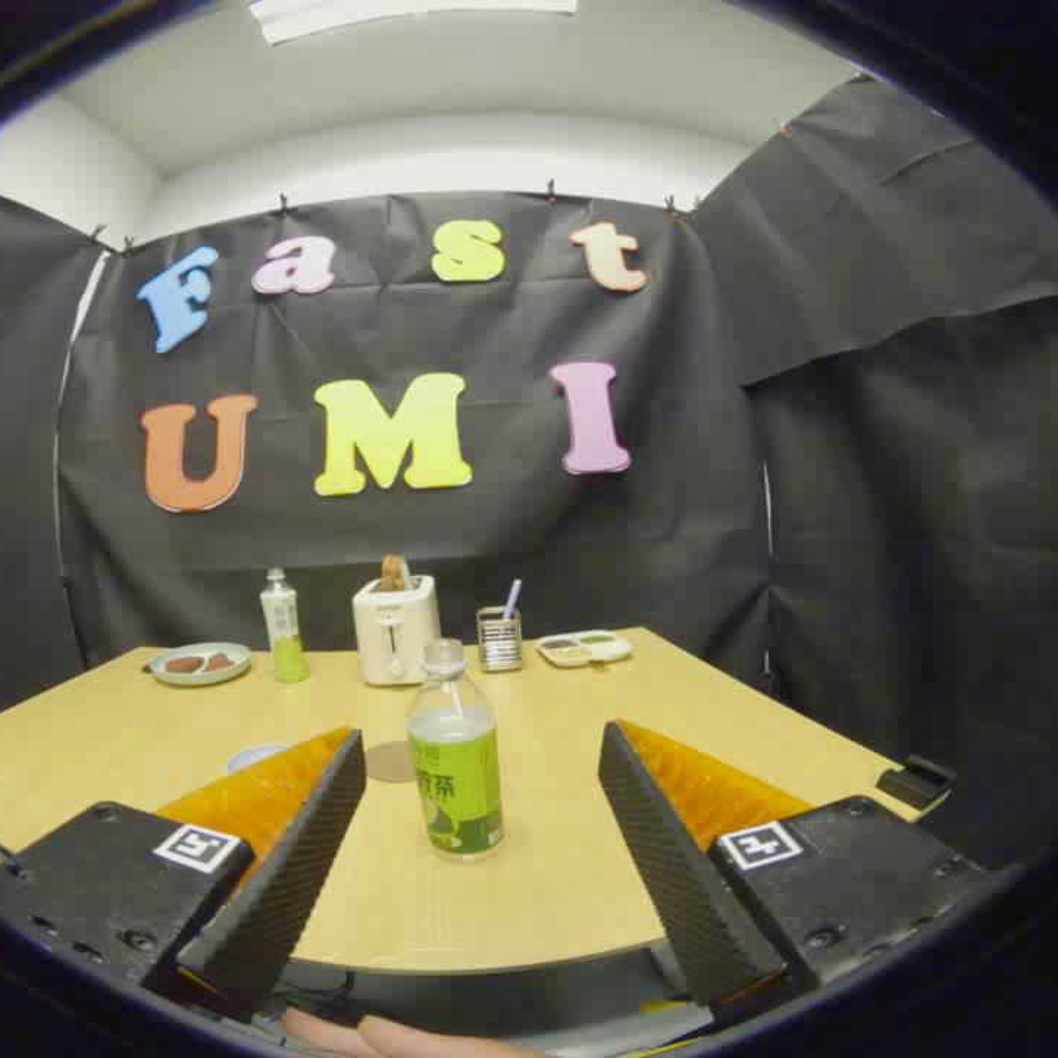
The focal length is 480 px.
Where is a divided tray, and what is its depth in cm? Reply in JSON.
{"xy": [587, 648], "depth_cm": 78.6}
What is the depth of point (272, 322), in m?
0.982
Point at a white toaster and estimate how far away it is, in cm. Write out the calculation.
Position in the image: (397, 628)
Edges: (357, 636), (440, 628)
Apparent span = sqrt((440 - 357)^2 + (636 - 628)^2) = 83 px
Physical span: about 13.0 cm
Distance = focal length * physical span / apparent span = 480 * 13.0 / 83 = 75.2 cm
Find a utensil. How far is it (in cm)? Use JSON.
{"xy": [500, 641], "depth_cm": 77.0}
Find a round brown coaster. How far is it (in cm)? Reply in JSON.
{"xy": [390, 761], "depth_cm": 45.3}
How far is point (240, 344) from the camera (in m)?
0.974
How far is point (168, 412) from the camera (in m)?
0.950
